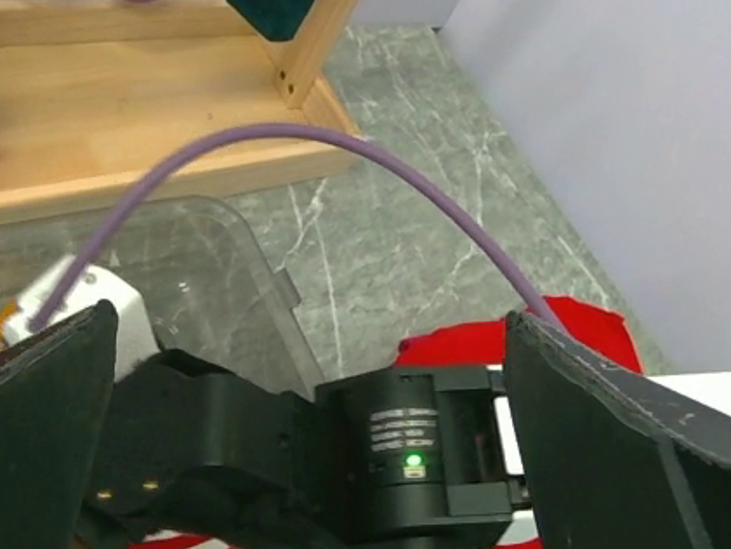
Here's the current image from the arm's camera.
Between the spot at pixel (x=169, y=191) and the spot at pixel (x=113, y=412), the lens is nearest to the spot at pixel (x=113, y=412).
From the viewpoint of this photo, the spot at pixel (x=221, y=240) is 23 in away.
For the spot at pixel (x=577, y=13) versus the spot at pixel (x=323, y=346), closer to the camera is the spot at pixel (x=323, y=346).
From the lens, the spot at pixel (x=82, y=353) is about 5 in away.
A string stretched from the spot at pixel (x=82, y=353) to the spot at pixel (x=221, y=240) would measure 18 in.
Measured in 3D, the distance from the spot at pixel (x=323, y=346) to the spot at pixel (x=193, y=388) is 16 in.
